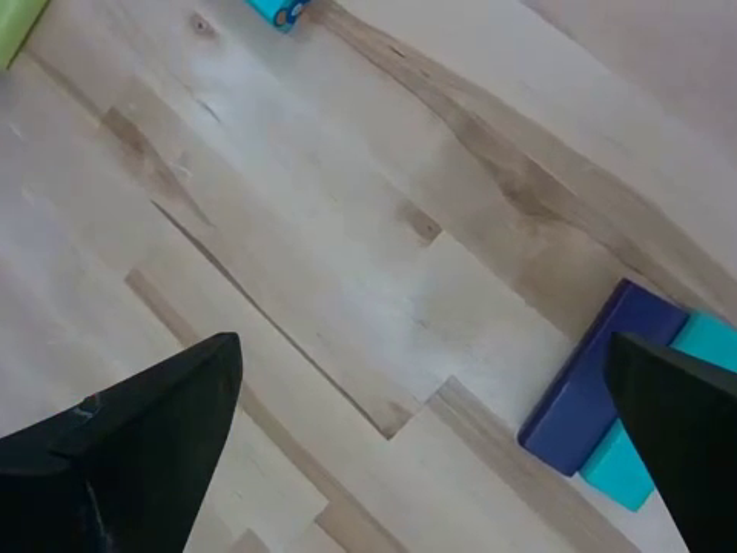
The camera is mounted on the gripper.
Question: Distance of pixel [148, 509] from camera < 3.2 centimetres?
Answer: no

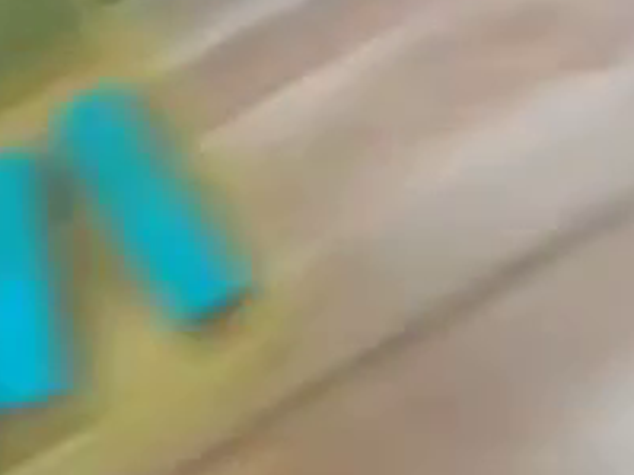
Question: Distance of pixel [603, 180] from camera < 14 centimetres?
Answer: no

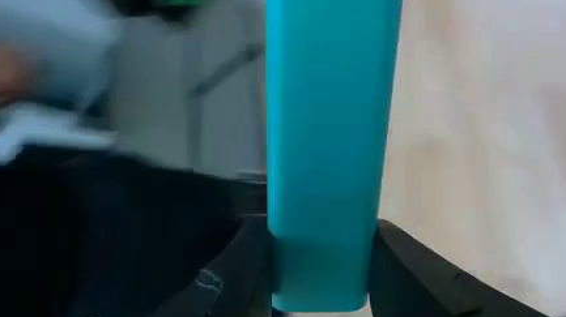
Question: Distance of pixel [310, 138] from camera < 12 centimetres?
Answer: yes

